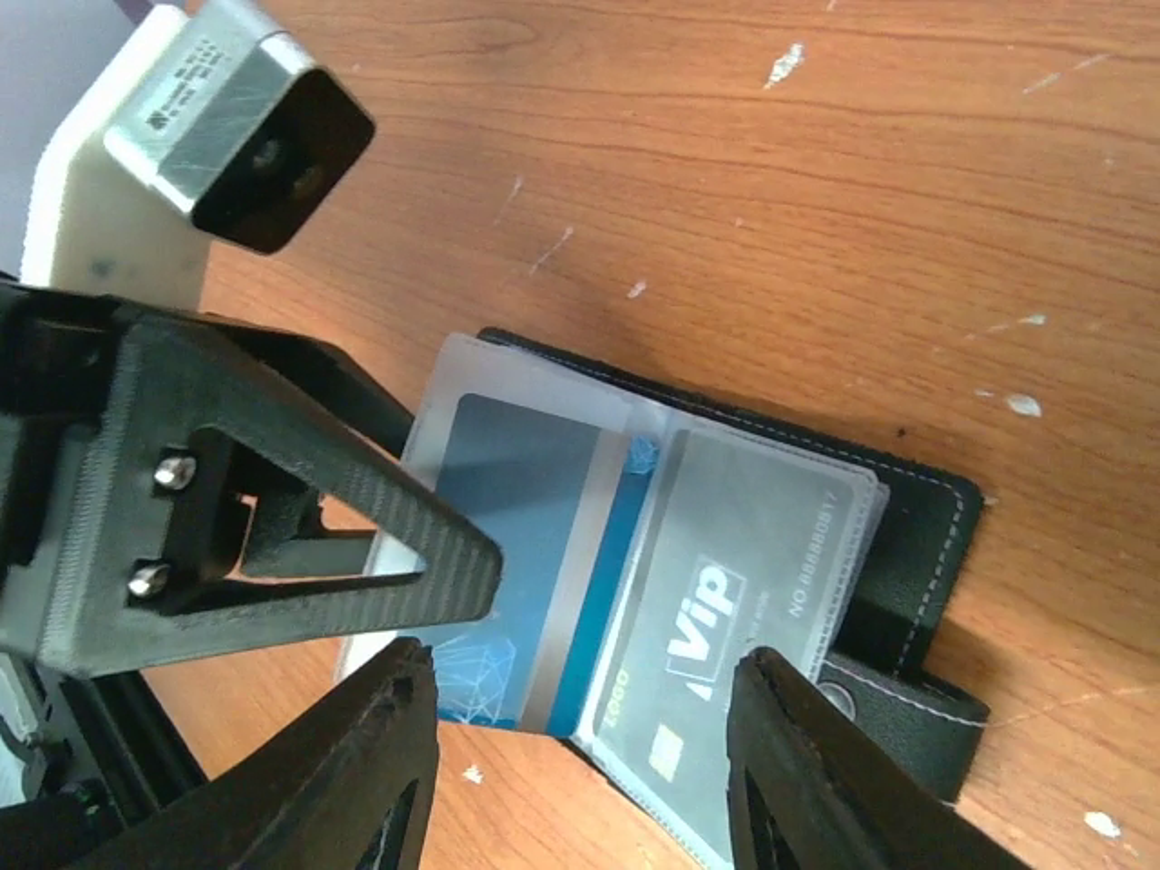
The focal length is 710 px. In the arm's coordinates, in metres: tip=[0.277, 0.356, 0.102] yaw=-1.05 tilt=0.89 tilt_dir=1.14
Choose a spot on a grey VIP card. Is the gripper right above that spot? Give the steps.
Grey VIP card: at (753, 580)
Spot straight below the gripper: (779, 639)
Offset right in the picture ≈ -0.006 m
Offset up in the picture ≈ 0.013 m
Picture right, in the arm's axes = (cos(yaw), sin(yaw)) = (cos(-1.05), sin(-1.05)) = (0.498, -0.867)
Picture up, in the arm's axes = (-sin(yaw), cos(yaw)) = (0.867, 0.498)
Move = offset right · picture right + offset up · picture up = -0.006 · (0.498, -0.867) + 0.013 · (0.867, 0.498) = (0.008, 0.012) m
Target = tip + move = (0.277, 0.356) + (0.008, 0.012) = (0.285, 0.368) m
Distance to move = √(0.008² + 0.012²) = 0.014 m
Lined up (within 0.02 m)? 0.014 < 0.02, so yes
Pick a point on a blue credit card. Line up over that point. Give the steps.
Blue credit card: at (528, 526)
Spot straight below the gripper: (779, 639)
Offset right in the picture ≈ -0.057 m
Offset up in the picture ≈ 0.026 m
Picture right, in the arm's axes = (cos(yaw), sin(yaw)) = (cos(-1.05), sin(-1.05)) = (0.498, -0.867)
Picture up, in the arm's axes = (-sin(yaw), cos(yaw)) = (0.867, 0.498)
Move = offset right · picture right + offset up · picture up = -0.057 · (0.498, -0.867) + 0.026 · (0.867, 0.498) = (-0.006, 0.062) m
Target = tip + move = (0.277, 0.356) + (-0.006, 0.062) = (0.271, 0.418) m
Distance to move = √((-0.006)² + 0.062²) = 0.062 m
Already lined up (within 0.02 m)? 0.062 ≥ 0.02, so no
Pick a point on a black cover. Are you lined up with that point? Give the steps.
Black cover: at (925, 526)
Spot straight below the gripper: (779, 639)
Offset right in the picture ≈ 0.027 m
Offset up in the picture ≈ 0.024 m
Picture right, in the arm's axes = (cos(yaw), sin(yaw)) = (cos(-1.05), sin(-1.05)) = (0.498, -0.867)
Picture up, in the arm's axes = (-sin(yaw), cos(yaw)) = (0.867, 0.498)
Move = offset right · picture right + offset up · picture up = 0.027 · (0.498, -0.867) + 0.024 · (0.867, 0.498) = (0.034, -0.011) m
Target = tip + move = (0.277, 0.356) + (0.034, -0.011) = (0.311, 0.345) m
Distance to move = √(0.034² + (-0.011)²) = 0.036 m
Lined up (within 0.02 m)? 0.036 ≥ 0.02, so no
